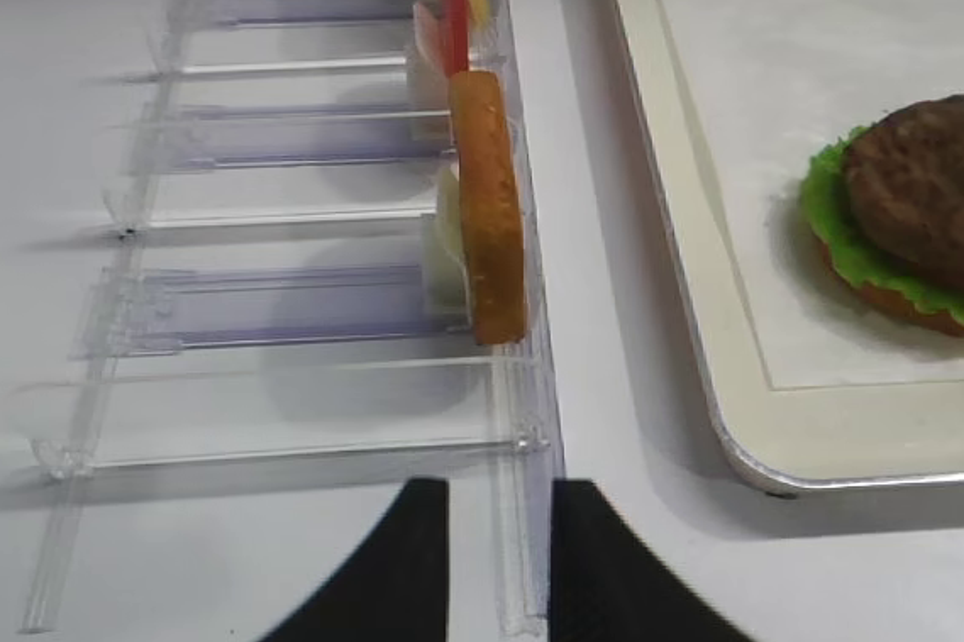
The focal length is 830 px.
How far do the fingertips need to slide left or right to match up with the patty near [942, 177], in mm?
That's 171 mm right.
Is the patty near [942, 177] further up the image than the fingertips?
Yes.
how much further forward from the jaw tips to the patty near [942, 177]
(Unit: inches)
8.5 in in the pointing direction.
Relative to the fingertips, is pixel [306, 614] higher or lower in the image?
In the image, pixel [306, 614] appears lower than the fingertips.
